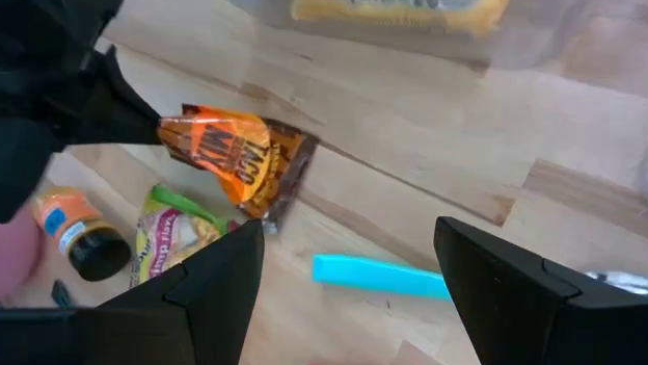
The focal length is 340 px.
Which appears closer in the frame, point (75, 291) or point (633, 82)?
point (633, 82)

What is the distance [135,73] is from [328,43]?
0.739ft

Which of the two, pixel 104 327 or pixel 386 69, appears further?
pixel 386 69

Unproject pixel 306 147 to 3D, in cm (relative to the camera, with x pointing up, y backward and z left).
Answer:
(2.6, -25.1, 1.3)

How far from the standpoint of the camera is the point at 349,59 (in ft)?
0.787

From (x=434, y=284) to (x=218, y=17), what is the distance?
0.282 m

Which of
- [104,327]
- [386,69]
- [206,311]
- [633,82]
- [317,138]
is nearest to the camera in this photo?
[104,327]

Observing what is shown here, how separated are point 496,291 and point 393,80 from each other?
0.563ft

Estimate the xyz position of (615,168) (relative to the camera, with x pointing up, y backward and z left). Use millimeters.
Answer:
(7, -168, -147)

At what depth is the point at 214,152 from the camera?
0.257 m

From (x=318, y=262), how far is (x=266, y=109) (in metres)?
0.127

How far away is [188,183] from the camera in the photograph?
0.991 ft

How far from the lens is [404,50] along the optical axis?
222 mm

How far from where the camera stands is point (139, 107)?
25.7cm

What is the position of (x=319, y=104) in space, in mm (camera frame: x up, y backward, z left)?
(57, -249, 3)

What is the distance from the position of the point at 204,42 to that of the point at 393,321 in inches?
11.07

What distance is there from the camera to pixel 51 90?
20.3cm

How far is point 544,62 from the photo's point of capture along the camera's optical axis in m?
0.185

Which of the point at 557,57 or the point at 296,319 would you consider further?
the point at 296,319

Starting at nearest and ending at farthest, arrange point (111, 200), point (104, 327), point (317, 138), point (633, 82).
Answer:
1. point (104, 327)
2. point (633, 82)
3. point (317, 138)
4. point (111, 200)

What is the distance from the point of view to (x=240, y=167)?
254 mm

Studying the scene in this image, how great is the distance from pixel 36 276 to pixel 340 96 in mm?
436

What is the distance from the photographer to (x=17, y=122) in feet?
0.591
